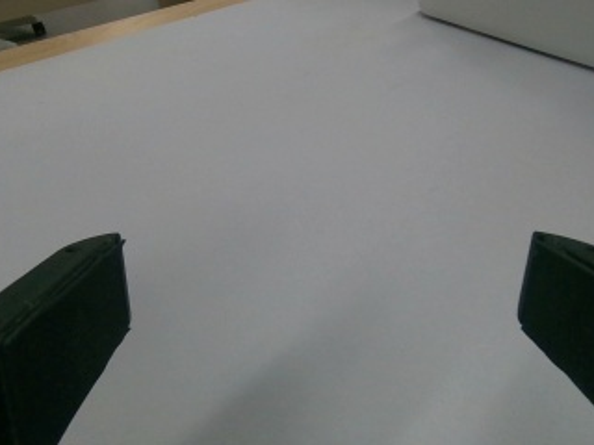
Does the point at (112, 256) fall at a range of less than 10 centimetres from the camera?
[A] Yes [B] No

[A]

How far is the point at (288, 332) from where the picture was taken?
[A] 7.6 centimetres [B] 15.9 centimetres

[B]

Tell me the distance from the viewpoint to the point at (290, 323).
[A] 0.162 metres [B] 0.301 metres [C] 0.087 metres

[A]

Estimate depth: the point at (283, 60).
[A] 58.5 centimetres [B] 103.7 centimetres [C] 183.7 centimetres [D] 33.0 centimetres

[D]

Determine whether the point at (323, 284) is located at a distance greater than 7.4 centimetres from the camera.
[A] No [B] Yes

[B]

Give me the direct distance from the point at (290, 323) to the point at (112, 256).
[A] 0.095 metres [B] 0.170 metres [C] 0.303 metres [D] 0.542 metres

[A]

